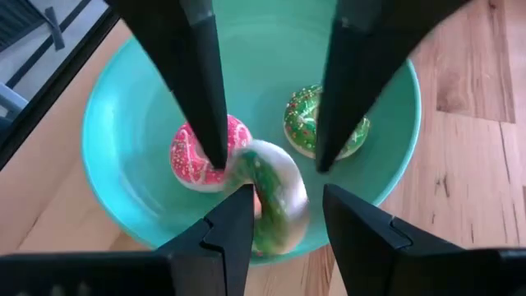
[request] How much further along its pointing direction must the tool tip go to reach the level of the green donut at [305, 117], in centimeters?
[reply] around 5.0 centimeters
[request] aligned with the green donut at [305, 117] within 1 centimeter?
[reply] no
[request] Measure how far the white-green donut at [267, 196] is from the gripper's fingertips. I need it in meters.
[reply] around 0.012 meters
